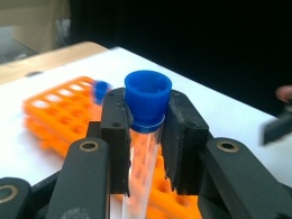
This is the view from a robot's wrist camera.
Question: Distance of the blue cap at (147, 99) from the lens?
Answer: 9.5 cm

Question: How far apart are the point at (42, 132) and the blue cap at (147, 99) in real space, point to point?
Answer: 24.5 cm

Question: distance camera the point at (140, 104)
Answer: 9.7 cm

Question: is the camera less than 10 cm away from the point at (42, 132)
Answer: no

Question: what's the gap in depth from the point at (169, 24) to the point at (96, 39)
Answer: 28.5 cm

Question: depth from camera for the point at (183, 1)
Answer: 113.2 cm

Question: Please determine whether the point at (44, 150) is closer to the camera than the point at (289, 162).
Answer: yes

